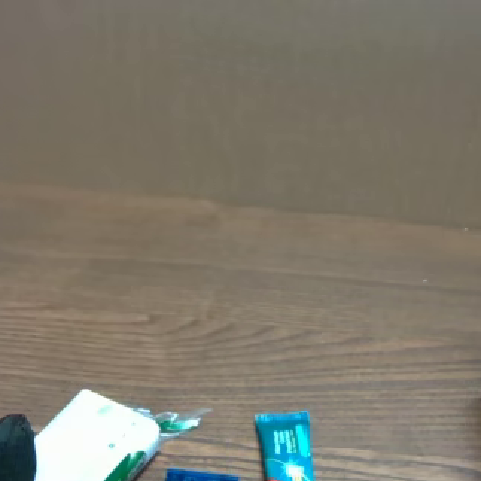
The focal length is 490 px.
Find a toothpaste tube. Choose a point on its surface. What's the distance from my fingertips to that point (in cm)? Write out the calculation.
Where the fingertips would meet: at (270, 441), depth ~ 9.5 cm
Toothpaste tube: at (282, 429), depth ~ 29.9 cm
Ahead = object depth - fingertip depth = 29.9 - 9.5 = 20.4 cm
Right of the fingertips ~ 0.5 cm
Down from the fingertips ~ 6.5 cm
Total distance = sqrt(ahead**2 + right**2 + down**2) = sqrt(20.4**2 + 0.5**2 + 6.5**2) = 21.4 cm
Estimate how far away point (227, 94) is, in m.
0.545
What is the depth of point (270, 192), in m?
0.607
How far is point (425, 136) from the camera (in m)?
0.568
